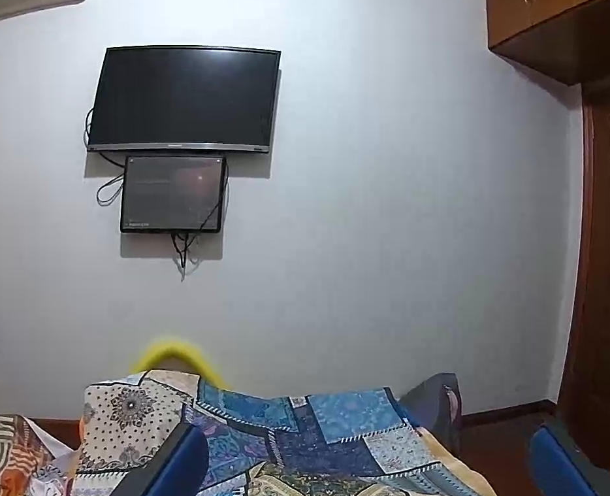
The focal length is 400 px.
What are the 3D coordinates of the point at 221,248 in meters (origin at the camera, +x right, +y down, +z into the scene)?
(-0.329, -0.004, 1.567)

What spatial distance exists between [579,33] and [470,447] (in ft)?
6.868

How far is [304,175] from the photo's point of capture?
5.340 feet

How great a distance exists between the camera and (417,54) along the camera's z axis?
5.645 feet

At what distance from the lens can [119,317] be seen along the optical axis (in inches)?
58.30

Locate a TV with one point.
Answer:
(183, 100)

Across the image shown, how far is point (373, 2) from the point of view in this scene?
1665mm

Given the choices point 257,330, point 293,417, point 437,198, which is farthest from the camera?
point 437,198

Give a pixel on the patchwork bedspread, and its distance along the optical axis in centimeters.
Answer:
(304, 482), 49.9 centimeters

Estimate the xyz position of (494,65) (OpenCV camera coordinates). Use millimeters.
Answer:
(944, -1020, 1819)

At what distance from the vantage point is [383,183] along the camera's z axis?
1703 millimetres

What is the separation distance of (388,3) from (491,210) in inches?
45.75

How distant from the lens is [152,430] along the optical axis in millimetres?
647

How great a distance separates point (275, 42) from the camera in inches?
62.22

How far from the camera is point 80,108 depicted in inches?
55.76

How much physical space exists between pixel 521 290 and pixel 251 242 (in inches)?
54.96

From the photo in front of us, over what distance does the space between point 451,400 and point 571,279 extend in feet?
3.644

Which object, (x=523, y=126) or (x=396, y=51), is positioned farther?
(x=523, y=126)

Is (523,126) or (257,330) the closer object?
(257,330)
